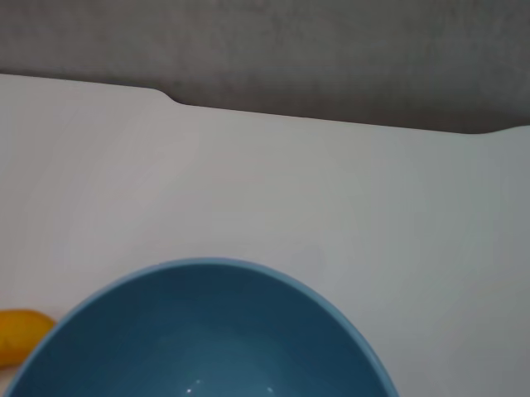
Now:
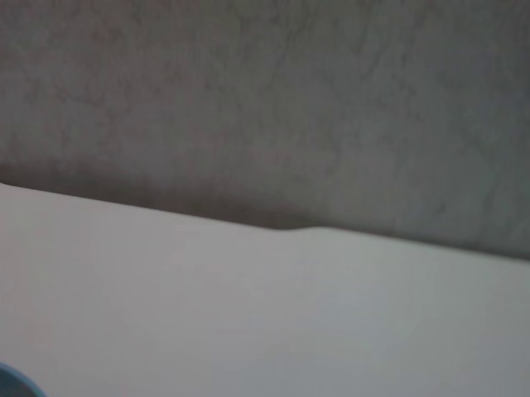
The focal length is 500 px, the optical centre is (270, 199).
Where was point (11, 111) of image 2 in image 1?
[175, 29]
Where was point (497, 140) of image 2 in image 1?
out of view
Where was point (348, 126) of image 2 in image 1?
out of view
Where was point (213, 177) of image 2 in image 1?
[390, 80]
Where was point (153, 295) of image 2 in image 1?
[348, 228]
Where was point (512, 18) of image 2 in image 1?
out of view
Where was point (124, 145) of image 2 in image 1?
[291, 53]
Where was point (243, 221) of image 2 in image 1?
[425, 124]
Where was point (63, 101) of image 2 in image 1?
[225, 13]
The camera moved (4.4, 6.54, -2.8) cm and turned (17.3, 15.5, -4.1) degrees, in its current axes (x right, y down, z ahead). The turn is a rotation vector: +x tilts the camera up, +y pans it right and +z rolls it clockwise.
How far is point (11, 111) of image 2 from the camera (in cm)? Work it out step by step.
Same point in image 1: (175, 29)
Lens distortion: small
Corrected for the turn = (175, 29) rotated by (-17.3, -15.5, 4.1) degrees = (41, 168)
Shift in y = 168 - 111 = 57 px
Pixels from centre = 168 - 199 = -31 px
Depth = (focal length * move down - pixels from centre * move ahead) / shift = (500 * 6.54 - (-31) * (-2.8)) / 57 = (3270 - 86.8) / 57 = 3183.2 / 57 = 55.8 cm
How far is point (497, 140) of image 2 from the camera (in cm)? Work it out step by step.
Same point in image 1: out of view, so can't triangulate
Estimated depth ~ 47.1 cm
